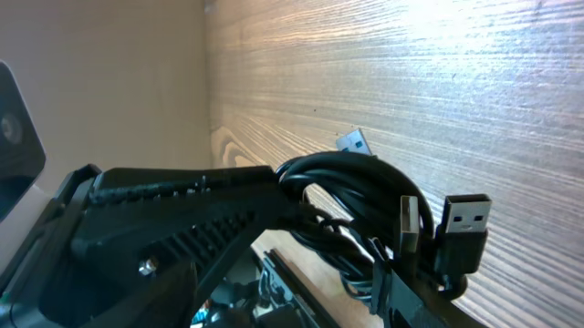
From the camera's point of view, is the spot at pixel 341,91 or the spot at pixel 224,91 farther away?
Answer: The spot at pixel 224,91.
From the camera's point of view, is the spot at pixel 246,86 or the spot at pixel 400,105 farther away?
Answer: The spot at pixel 246,86.
From the camera's point of view, is the spot at pixel 429,99 or the spot at pixel 82,309 farther away?
Answer: The spot at pixel 429,99.
How far away does the spot at pixel 167,210 sit from the point where this was shot, in cm?
Answer: 11.3cm.
how far is it the spot at pixel 82,309 to the spot at pixel 167,210
Give it in cm.
Answer: 4.2cm.
Next, the distance between the spot at pixel 429,99 and the spot at pixel 400,105. Give it in cm.
Answer: 2.9cm.
